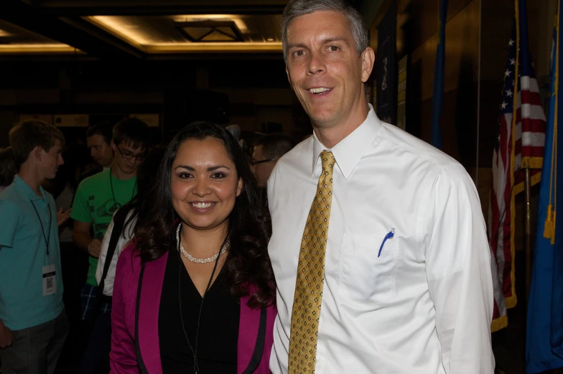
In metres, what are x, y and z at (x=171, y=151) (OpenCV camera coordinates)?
(-0.41, -0.13, 1.91)

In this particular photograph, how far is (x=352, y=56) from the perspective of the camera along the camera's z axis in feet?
5.00

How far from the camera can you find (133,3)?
6.99 metres

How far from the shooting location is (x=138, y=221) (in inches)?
89.0

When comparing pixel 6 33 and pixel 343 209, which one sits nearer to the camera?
pixel 343 209

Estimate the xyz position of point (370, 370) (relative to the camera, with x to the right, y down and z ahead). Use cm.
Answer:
(24, 50, 139)

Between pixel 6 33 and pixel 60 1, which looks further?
pixel 6 33

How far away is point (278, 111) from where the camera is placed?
13188 millimetres

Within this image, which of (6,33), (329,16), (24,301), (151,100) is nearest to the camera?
(329,16)

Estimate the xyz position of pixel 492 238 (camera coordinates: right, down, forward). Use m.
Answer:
(0.97, 0.24, 2.36)

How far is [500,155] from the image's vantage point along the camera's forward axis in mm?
2322

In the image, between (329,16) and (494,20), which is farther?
(494,20)

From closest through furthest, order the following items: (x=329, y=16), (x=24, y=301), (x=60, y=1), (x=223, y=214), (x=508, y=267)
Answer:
(x=329, y=16)
(x=223, y=214)
(x=508, y=267)
(x=24, y=301)
(x=60, y=1)

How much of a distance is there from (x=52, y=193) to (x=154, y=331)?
343 centimetres

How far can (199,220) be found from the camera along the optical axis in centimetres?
178

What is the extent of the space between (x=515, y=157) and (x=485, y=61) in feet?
1.83

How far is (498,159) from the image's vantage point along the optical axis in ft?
7.71

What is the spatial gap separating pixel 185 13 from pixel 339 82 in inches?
251

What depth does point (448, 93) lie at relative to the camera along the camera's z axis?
3023 mm

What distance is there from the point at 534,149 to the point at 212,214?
1.39 meters

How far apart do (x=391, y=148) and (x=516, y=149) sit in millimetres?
1079

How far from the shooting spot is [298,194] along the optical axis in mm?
1648

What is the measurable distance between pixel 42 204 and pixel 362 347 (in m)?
2.36
